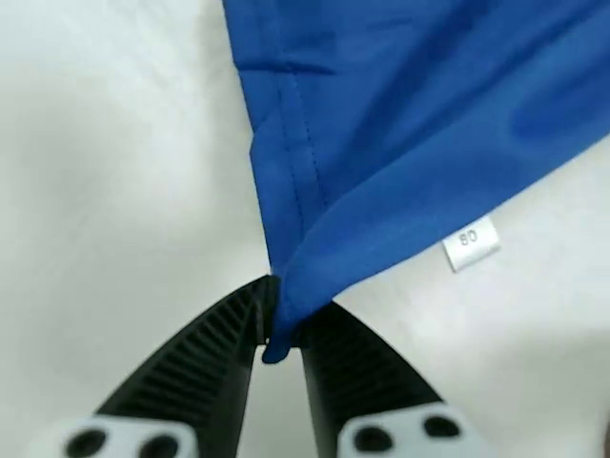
Okay, the surface at [429, 309] versus the surface at [371, 40]: which one's closer to the camera? Return JSON.
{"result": "surface at [371, 40]"}

Okay, the surface at [249, 77] versus the surface at [211, 327]: which one's closer to the camera? Return JSON.
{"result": "surface at [211, 327]"}

Okay, the surface at [82, 310] versus the surface at [314, 16]: which one's closer to the camera? Return JSON.
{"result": "surface at [314, 16]"}

Find the depth of the white size label at [472, 241]. Use mm. Return JSON.
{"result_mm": 173}

How far off is the white size label at [472, 241] from the surface at [314, 16] in mm? Return JSON.
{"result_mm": 104}

Estimate the distance from the camera to the surface at [330, 60]. Use mm. Return JSON.
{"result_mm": 157}

How far is the surface at [211, 327] away from the surface at [429, 309] in mm? Return JSON.
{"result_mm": 111}

